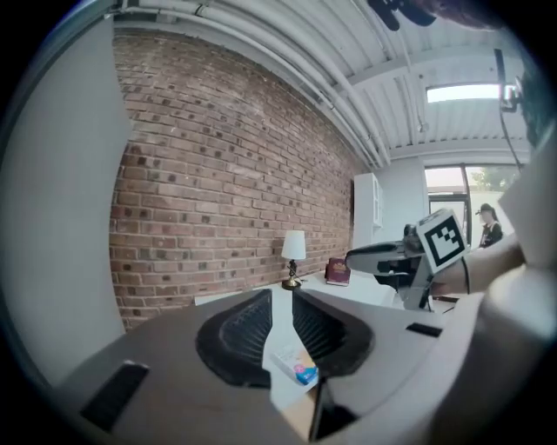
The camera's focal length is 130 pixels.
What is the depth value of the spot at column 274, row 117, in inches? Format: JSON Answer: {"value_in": 33.1}
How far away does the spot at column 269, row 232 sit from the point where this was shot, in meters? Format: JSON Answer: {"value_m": 0.841}
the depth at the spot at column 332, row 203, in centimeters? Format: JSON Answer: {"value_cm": 132.7}
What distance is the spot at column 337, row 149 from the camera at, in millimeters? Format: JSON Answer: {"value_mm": 1436}
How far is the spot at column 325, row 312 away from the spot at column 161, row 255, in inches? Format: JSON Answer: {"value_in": 27.5}
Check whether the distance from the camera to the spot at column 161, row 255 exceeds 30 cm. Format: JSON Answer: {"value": true}
